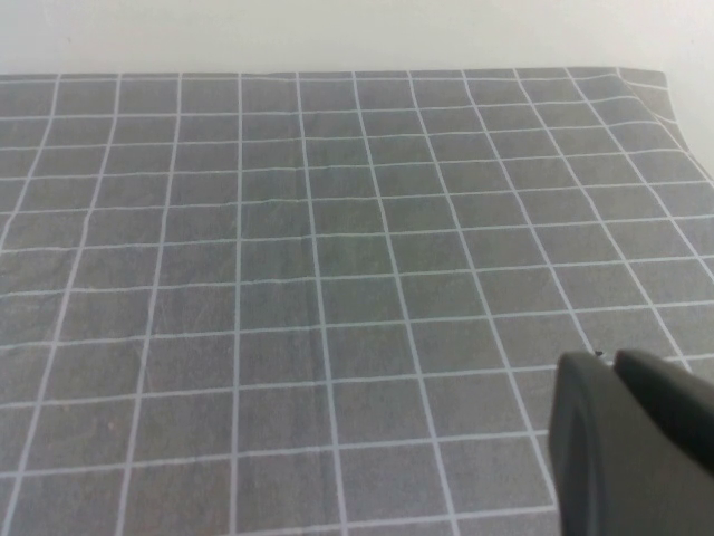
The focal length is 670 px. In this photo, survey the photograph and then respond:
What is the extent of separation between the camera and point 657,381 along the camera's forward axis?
4.08 inches

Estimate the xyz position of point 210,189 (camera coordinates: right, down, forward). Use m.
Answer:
(-0.099, -0.062, 0.485)

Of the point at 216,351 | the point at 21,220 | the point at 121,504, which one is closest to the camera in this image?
the point at 121,504

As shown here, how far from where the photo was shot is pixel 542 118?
1.899 feet

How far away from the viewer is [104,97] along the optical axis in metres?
0.566

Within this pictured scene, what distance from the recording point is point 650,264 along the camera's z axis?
0.450m

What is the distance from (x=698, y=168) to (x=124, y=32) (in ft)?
1.578

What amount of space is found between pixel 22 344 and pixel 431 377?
0.227 m

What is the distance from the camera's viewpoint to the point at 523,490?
1.082ft

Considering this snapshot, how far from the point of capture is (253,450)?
1.102ft

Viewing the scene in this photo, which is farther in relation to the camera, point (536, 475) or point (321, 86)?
point (321, 86)

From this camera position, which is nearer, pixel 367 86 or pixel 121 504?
pixel 121 504

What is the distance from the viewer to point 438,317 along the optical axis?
0.406m

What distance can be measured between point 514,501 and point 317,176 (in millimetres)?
274

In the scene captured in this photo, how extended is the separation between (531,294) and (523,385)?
0.073m

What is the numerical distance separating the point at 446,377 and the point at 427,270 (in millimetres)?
86

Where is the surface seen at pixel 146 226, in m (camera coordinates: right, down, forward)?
(-0.135, -0.033, 0.454)

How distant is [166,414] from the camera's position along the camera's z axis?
0.347 m

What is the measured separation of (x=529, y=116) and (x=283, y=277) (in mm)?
286

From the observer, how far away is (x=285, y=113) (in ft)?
1.852

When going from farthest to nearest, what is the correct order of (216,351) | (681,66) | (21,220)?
1. (681,66)
2. (21,220)
3. (216,351)

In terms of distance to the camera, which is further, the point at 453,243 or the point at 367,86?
the point at 367,86

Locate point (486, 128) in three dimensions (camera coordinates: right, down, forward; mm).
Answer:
(116, -122, 564)
